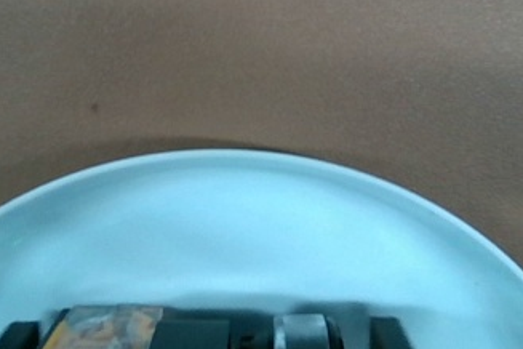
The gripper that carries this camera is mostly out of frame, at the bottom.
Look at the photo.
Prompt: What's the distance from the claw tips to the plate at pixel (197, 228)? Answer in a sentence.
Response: Measured from the fingertips, the plate at pixel (197, 228) is 3.8 cm away.

